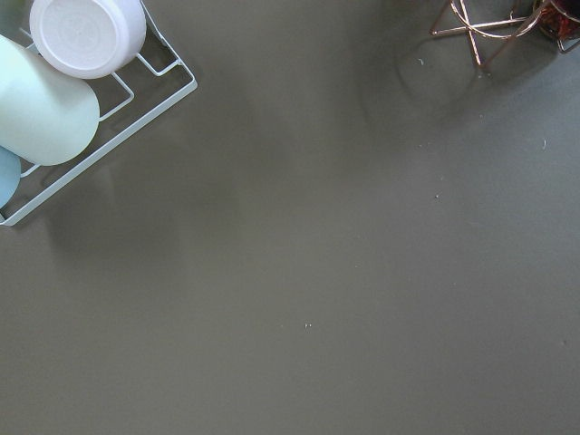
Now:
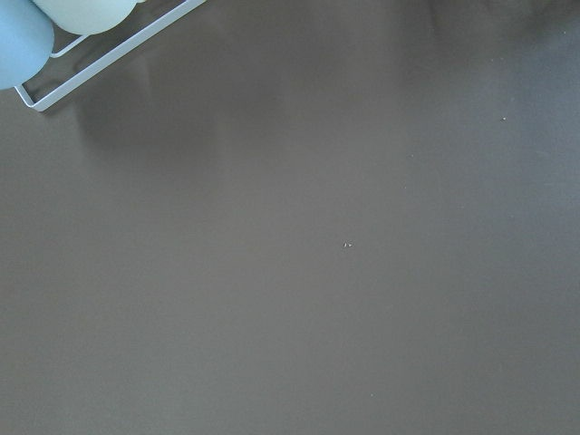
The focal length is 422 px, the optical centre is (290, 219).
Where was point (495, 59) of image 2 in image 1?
[422, 144]
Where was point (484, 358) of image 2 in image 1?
[446, 421]
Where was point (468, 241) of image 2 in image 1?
[418, 310]
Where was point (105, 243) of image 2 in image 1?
[78, 345]
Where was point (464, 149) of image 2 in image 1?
[405, 226]
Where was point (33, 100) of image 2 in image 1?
[5, 216]
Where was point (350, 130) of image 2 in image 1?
[300, 217]
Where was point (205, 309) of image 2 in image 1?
[178, 401]
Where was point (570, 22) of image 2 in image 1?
[484, 106]
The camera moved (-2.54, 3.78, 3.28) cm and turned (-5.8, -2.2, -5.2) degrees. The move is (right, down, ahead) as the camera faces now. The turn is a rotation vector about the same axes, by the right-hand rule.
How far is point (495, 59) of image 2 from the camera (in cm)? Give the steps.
Same point in image 1: (422, 144)
Lens distortion: small
Without the rotation = (422, 144) rotated by (5.8, 2.2, 5.2) degrees = (452, 111)
Disparity in y = 111 - 59 = 52 px
Pixels from centre = 111 - 219 = -108 px
Depth = (focal length · move down - pixels from centre · move ahead) / disparity = (422 · 3.78 - (-108) · 3.28) / 52 = (1595.16 - (-354.24)) / 52 = 1949.4 / 52 = 37.5 cm
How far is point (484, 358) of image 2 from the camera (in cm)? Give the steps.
Same point in image 1: (446, 421)
Lens distortion: small
Without the rotation = (446, 421) rotated by (5.8, 2.2, 5.2) degrees = (441, 387)
Disparity in x = 441 - 484 = -43 px
Pixels from centre = 441 - 290 = 151 px
Depth = (focal length · move right - pixels from centre · move ahead) / disparity = (422 · (-2.54) - 151 · 3.28) / (-43) = (-1071.88 - 495.28) / (-43) = -1567.16 / (-43) = 36.4 cm
